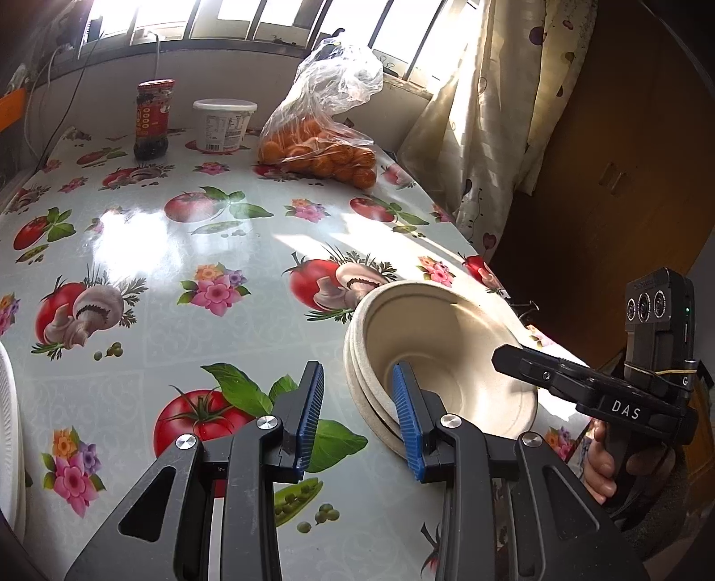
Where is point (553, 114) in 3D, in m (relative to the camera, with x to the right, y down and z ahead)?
(0.670, -0.632, 0.585)

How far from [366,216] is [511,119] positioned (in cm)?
47.0

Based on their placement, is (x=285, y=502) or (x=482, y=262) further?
(x=482, y=262)

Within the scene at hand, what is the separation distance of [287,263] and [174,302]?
0.364 ft

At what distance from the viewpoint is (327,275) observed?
258 millimetres

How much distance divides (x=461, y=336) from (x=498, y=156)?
549 millimetres

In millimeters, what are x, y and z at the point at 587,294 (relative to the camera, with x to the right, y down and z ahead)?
(770, -20, 671)

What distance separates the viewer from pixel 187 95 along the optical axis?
0.374m

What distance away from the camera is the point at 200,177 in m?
0.313

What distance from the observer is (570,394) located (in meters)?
0.114

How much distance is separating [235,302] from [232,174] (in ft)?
0.820

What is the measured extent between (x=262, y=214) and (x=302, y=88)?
239 mm

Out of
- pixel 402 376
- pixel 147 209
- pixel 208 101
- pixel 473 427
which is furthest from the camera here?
pixel 208 101

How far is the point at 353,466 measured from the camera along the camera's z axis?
148mm

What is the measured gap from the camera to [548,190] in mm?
748

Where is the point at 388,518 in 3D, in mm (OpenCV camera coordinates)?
(20, 133, 128)

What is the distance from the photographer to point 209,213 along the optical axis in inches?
10.42

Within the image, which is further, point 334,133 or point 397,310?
point 334,133

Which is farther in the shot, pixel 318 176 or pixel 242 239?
pixel 318 176

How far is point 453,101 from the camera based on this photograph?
531mm

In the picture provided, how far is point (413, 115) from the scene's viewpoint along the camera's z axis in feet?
2.105

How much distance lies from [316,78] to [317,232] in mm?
264

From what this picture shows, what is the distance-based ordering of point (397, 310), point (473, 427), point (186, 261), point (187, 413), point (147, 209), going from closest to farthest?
point (473, 427) < point (187, 413) < point (397, 310) < point (186, 261) < point (147, 209)
